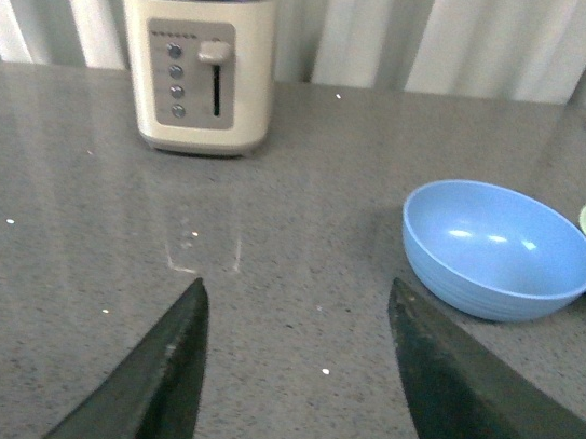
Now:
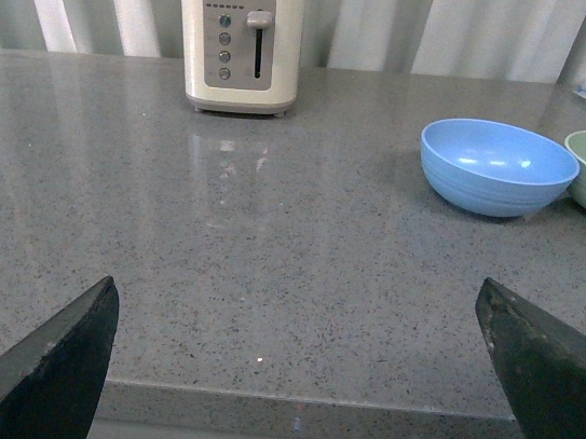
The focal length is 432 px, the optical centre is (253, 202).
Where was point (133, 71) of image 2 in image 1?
[90, 89]
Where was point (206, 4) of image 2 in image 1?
[153, 32]
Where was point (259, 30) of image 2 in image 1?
[215, 66]
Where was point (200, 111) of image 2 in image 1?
[155, 150]
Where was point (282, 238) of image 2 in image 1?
[222, 355]
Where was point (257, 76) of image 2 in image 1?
[216, 114]
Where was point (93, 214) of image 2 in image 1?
out of view
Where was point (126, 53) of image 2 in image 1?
[88, 63]
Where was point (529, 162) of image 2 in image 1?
[534, 244]
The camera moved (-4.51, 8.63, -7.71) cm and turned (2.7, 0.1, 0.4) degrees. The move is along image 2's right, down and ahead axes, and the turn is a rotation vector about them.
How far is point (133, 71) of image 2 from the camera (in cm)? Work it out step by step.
Match in image 1: (90, 89)
Lens distortion: small
Without the rotation = (90, 89) rotated by (-2.7, -0.1, -0.4) degrees = (90, 112)
Shift in x = 90 - 133 = -43 px
Pixels from centre = 90 - 253 = -163 px
Depth = (focal length × move right - pixels from centre × move ahead) / shift = (432 × (-4.51) - (-163) × (-7.71)) / (-43) = (-1948.32 - 1256.73) / (-43) = -3205.05 / (-43) = 74.5 cm
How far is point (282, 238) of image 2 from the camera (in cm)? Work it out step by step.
Match in image 1: (222, 355)
Lens distortion: small
Without the rotation = (222, 355) rotated by (-2.7, -0.1, -0.4) degrees = (222, 379)
Shift in y = 379 - 238 = 141 px
Pixels from centre = 379 - 202 = 177 px
Depth = (focal length × move down - pixels from centre × move ahead) / shift = (432 × 8.63 - 177 × (-7.71)) / 141 = (3728.16 - (-1364.67)) / 141 = 5092.83 / 141 = 36.1 cm
